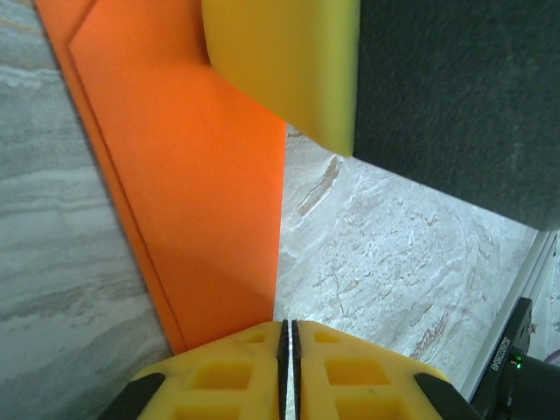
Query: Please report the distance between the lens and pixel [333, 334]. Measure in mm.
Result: 78mm
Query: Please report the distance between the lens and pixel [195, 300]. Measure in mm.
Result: 77mm
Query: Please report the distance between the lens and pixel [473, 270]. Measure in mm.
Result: 233mm
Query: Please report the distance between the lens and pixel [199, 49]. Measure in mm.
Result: 70mm
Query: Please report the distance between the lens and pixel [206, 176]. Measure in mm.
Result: 75mm
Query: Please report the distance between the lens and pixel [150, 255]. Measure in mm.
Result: 69mm
